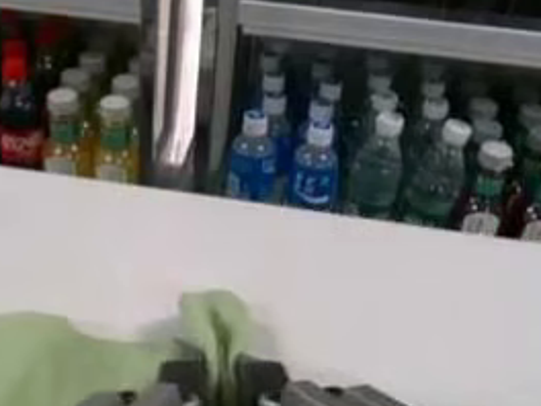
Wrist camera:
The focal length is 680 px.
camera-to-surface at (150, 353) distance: 24 cm
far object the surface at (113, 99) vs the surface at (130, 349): The surface at (113, 99)
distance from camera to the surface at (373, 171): 87 cm
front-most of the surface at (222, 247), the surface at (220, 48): The surface at (222, 247)
